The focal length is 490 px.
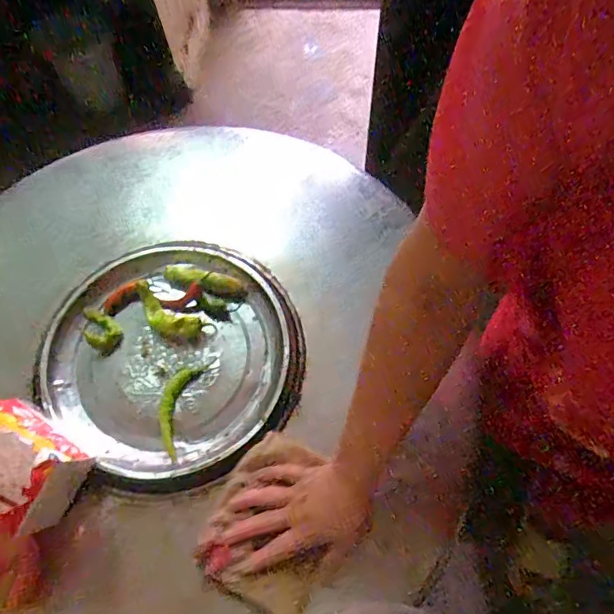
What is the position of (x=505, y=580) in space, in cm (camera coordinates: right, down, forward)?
(16.5, 22.8, 40.5)

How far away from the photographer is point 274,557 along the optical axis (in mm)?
494

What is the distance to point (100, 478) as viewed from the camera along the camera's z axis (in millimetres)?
523

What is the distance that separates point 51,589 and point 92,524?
0.211ft

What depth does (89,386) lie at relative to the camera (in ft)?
1.922

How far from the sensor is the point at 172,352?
2.020 ft

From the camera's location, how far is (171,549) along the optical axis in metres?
0.511

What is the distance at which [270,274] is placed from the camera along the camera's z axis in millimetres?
658

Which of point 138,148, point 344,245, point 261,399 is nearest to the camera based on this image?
point 261,399

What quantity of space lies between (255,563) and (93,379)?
287mm

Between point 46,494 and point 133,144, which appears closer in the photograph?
point 46,494

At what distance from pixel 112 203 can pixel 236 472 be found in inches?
17.35

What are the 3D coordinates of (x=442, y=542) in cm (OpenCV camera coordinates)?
(12.4, 21.5, 44.4)

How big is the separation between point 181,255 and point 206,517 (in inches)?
13.13

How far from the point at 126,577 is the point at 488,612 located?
0.349 meters

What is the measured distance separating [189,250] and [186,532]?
1.151ft

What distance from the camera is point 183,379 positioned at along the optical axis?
1.956 ft

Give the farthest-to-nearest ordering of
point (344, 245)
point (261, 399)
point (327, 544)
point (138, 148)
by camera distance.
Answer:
point (138, 148) → point (344, 245) → point (261, 399) → point (327, 544)

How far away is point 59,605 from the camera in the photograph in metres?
0.477

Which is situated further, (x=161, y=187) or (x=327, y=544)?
(x=161, y=187)

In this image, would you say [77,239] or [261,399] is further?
[77,239]

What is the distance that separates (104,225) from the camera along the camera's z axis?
0.724 metres

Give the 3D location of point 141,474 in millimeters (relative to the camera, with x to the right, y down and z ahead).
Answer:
(-181, 183, 533)
